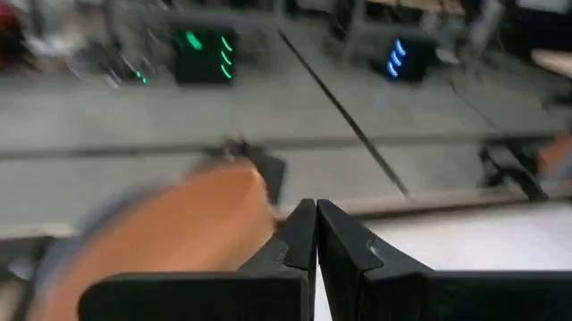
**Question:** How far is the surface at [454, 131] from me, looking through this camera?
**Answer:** 259.3cm

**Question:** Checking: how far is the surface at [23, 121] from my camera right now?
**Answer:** 177.8cm

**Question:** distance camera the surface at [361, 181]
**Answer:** 185.5cm

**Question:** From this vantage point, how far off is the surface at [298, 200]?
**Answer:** 163.4cm

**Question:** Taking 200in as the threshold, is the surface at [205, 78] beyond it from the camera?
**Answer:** no

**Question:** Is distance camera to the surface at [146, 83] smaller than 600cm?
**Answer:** yes

